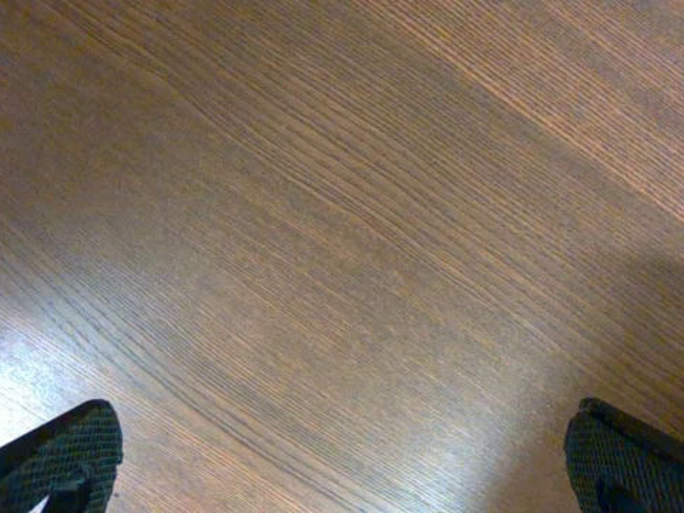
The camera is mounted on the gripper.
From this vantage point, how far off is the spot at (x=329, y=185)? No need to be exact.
Roughly 11 inches from the viewpoint.
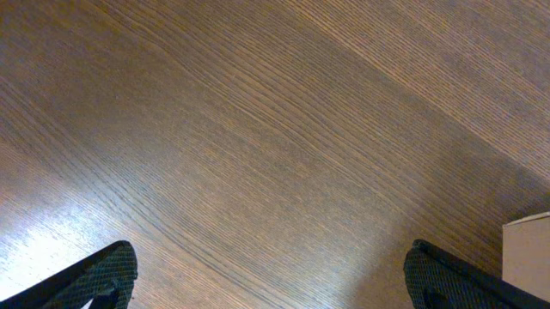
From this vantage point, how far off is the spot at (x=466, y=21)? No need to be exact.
Roughly 10 inches from the viewpoint.
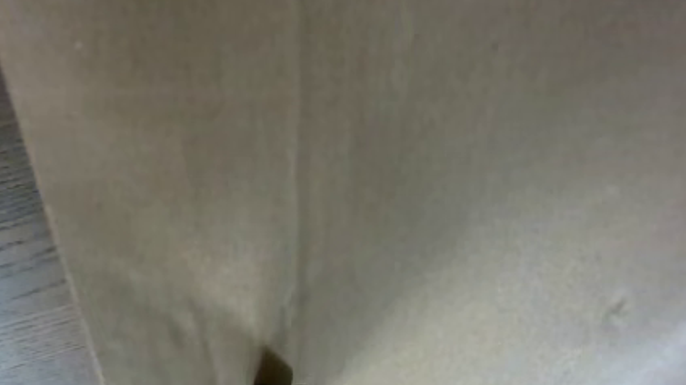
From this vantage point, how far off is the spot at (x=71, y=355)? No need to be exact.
Roughly 8 inches from the viewpoint.
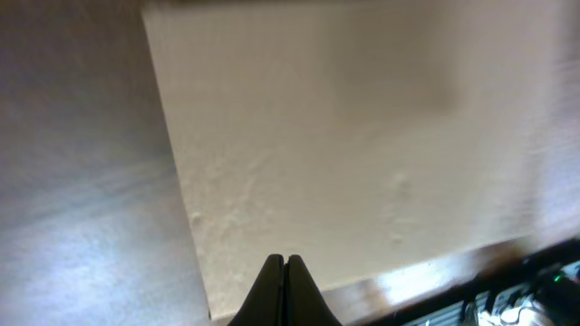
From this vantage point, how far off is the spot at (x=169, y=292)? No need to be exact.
Roughly 12 inches from the viewpoint.
